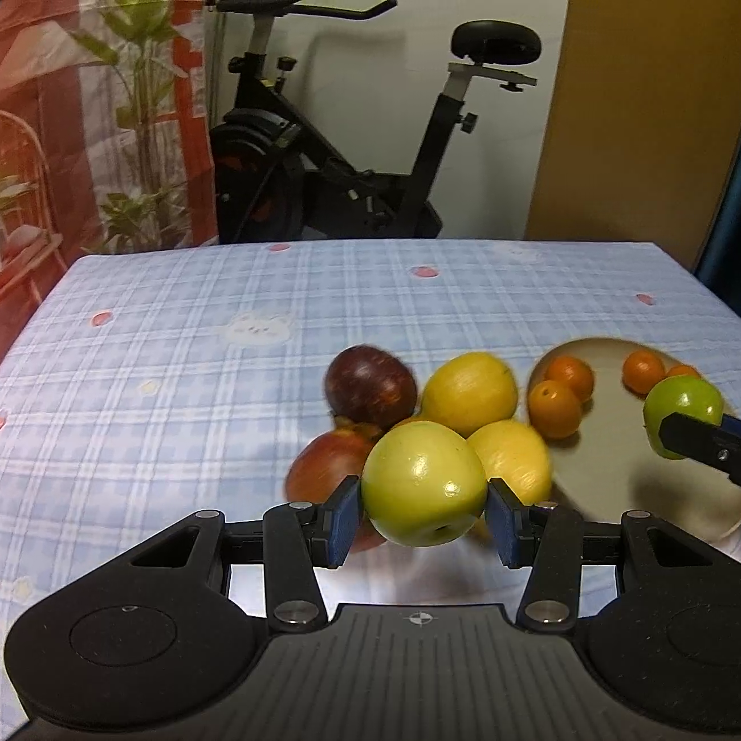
(1) If the plate at x=607, y=472 were pushed directly toward the centre of the photo, which way would it move in the image, left or right?
Solution: Left
(2) Say the blue checked cloth at x=158, y=392 is blown rightward. Does it drift toward the edge or the middle of the image?
Solution: The middle
